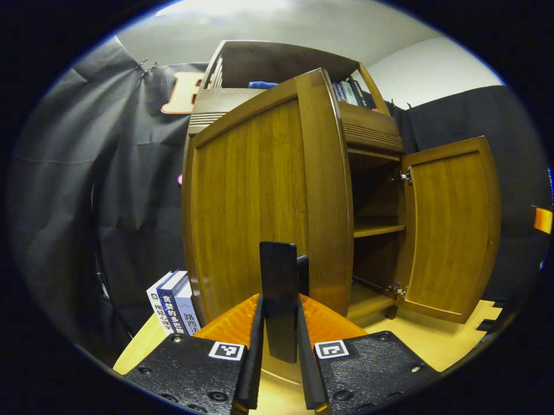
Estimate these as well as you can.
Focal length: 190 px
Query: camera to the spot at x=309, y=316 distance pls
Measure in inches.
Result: 3.7 inches.
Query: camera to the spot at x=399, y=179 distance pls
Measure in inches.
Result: 17.5 inches.
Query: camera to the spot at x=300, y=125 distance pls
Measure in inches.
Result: 6.1 inches.
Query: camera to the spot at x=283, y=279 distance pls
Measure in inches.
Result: 4.4 inches.
